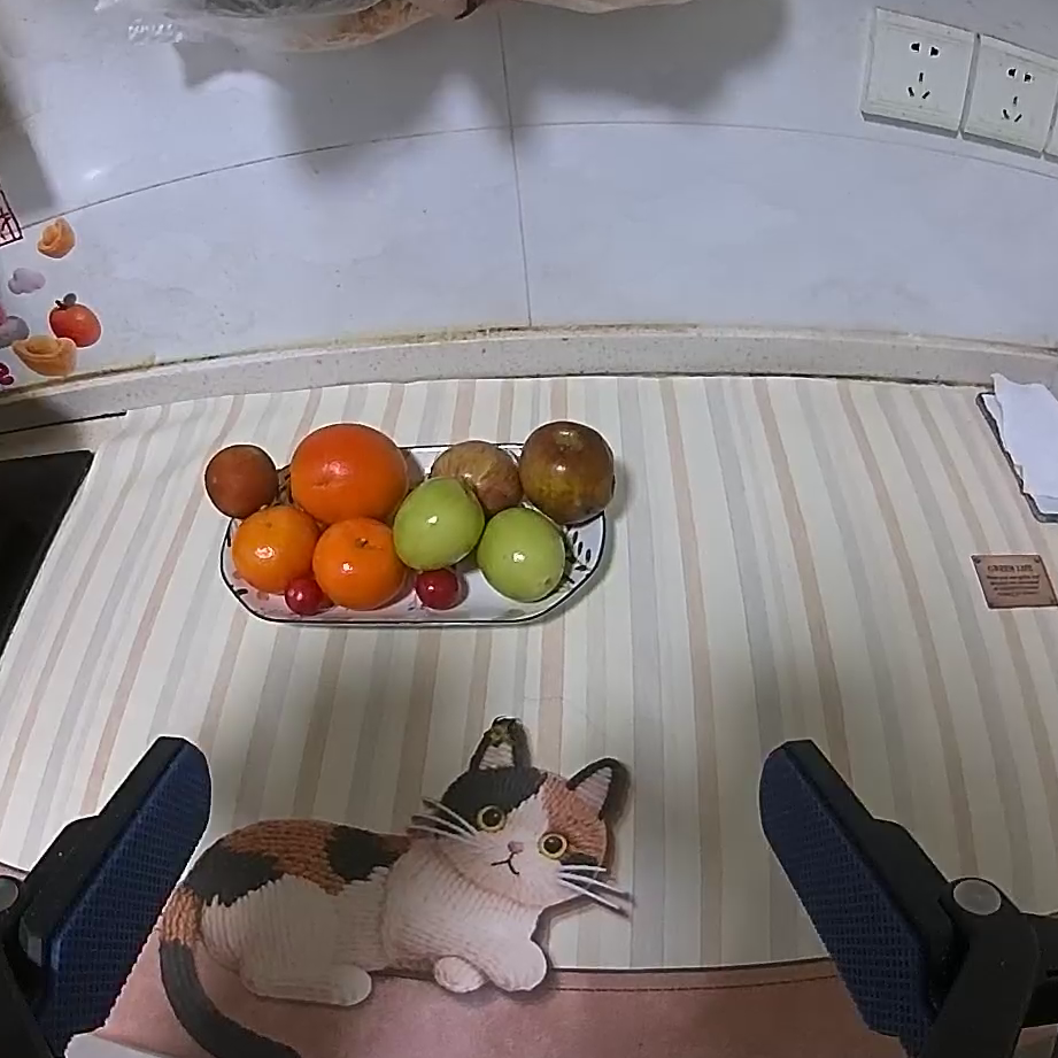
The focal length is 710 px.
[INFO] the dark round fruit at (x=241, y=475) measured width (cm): 5
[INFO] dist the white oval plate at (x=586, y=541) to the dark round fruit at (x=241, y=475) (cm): 25
